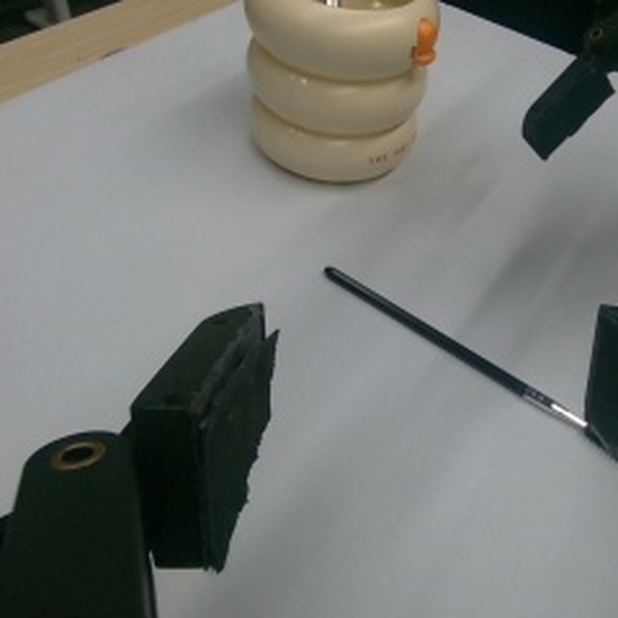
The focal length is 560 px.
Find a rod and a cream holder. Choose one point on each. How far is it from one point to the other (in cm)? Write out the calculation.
Rod: pixel (503, 379), depth ≈ 25.4 cm
Cream holder: pixel (341, 57), depth ≈ 26.5 cm
Difference in the image plane ≈ 16.9 cm
Depth difference = 26.5 - 25.4 = 1.1 cm
Total distance = sqrt(difference in the image plane^2 + depth difference^2) = sqrt(16.9^2 + 1.1^2) = 16.9 cm
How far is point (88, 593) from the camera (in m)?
0.048
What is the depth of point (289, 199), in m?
0.314
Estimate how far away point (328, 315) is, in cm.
26.7
